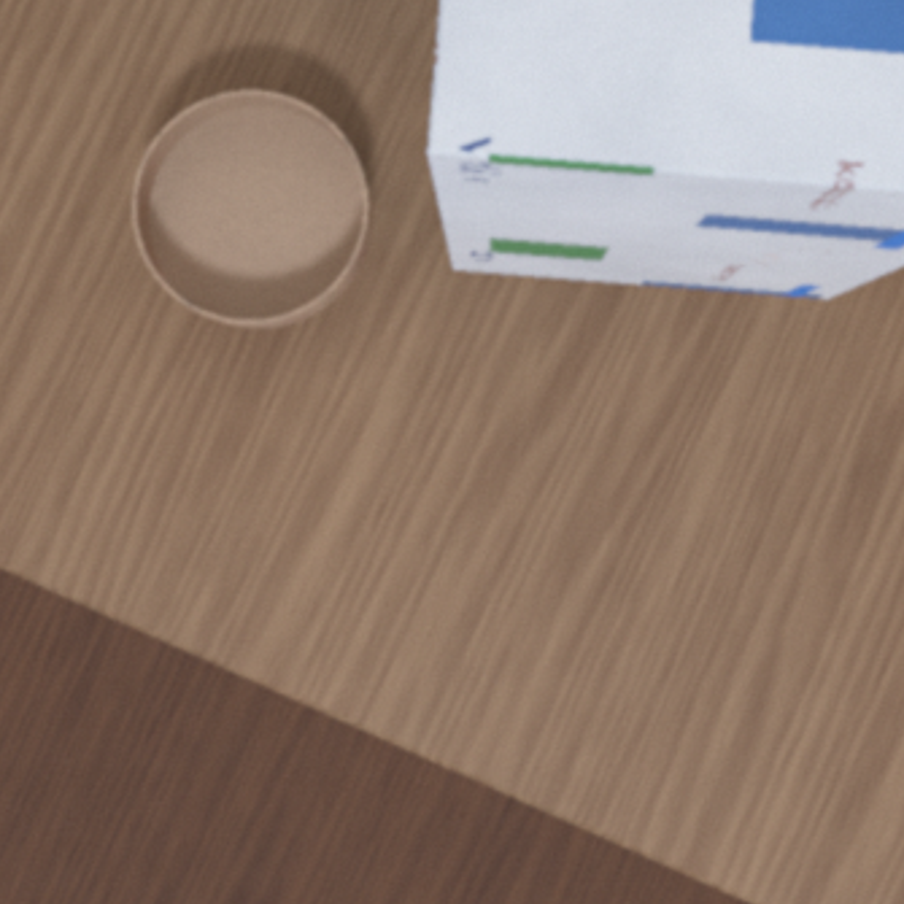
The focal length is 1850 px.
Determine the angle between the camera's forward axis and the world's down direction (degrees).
1
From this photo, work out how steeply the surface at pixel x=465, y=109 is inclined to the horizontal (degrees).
0
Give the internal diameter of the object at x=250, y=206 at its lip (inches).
3.0
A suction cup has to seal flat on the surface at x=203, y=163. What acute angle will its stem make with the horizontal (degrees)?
90
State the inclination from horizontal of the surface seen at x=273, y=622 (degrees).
0
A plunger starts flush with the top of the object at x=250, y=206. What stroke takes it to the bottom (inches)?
0.9
